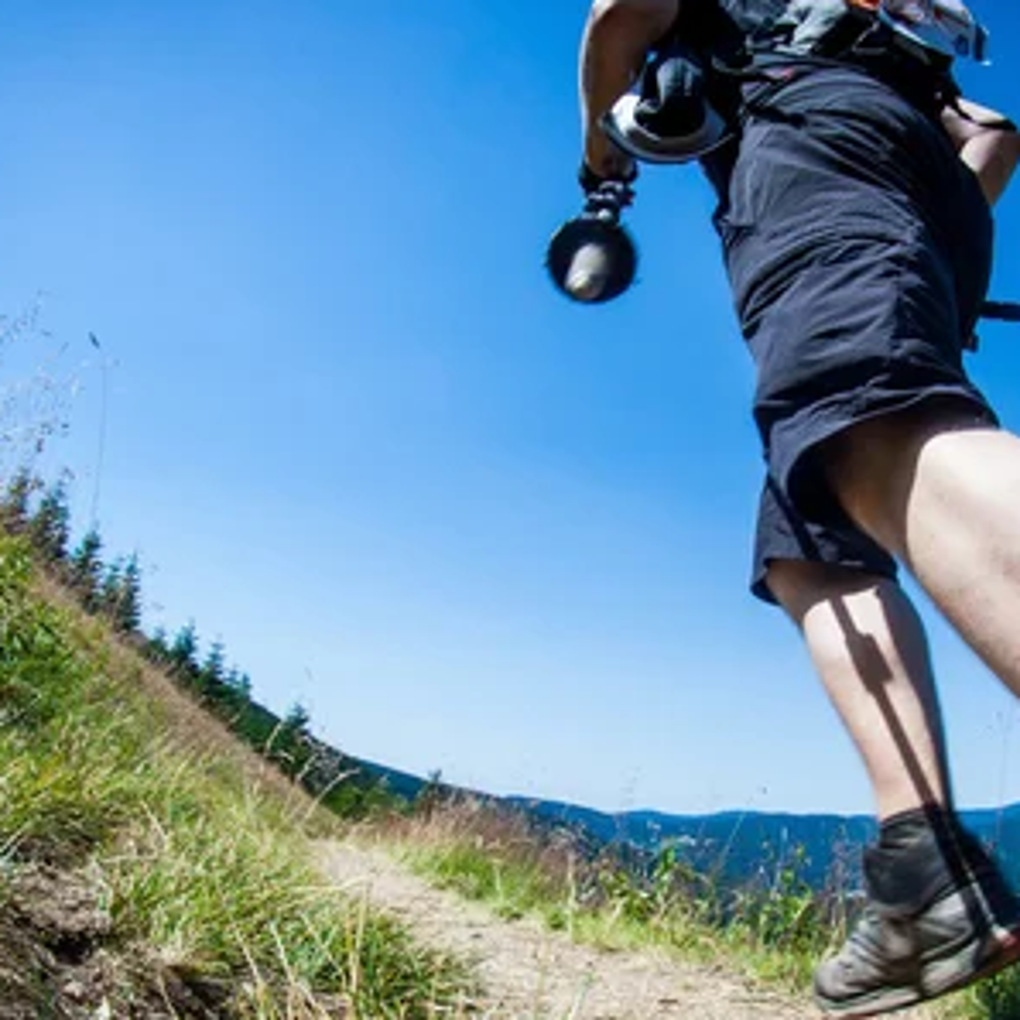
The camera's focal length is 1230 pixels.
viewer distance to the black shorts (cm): 115.6
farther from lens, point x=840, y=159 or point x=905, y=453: point x=840, y=159
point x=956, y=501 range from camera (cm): 104.7
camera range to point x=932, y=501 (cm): 106.8
